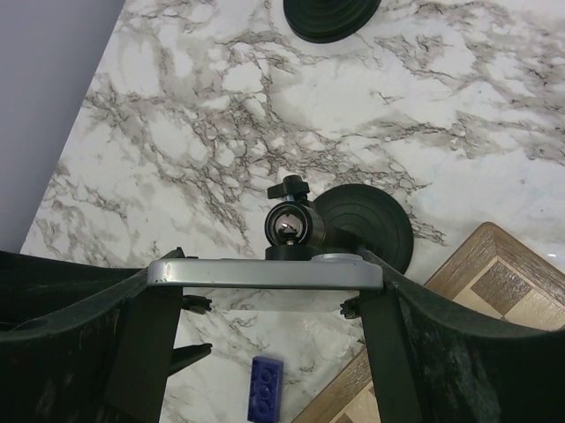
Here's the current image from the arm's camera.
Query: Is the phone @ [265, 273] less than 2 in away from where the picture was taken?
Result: no
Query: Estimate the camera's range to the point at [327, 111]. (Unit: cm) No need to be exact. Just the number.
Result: 37
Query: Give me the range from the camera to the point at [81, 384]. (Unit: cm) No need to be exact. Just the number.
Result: 7
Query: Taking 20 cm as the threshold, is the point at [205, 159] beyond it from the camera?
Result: yes
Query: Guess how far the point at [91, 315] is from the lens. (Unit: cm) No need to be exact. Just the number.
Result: 8
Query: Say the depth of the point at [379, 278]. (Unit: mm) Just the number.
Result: 105
